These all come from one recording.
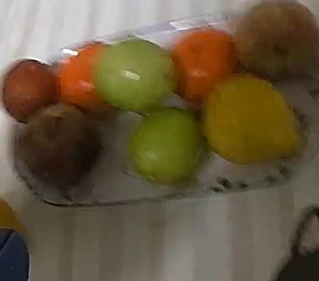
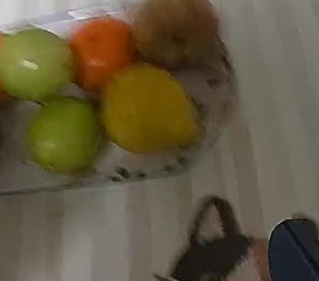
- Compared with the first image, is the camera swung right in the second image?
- yes
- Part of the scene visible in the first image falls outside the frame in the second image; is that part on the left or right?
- left
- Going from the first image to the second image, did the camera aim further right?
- yes
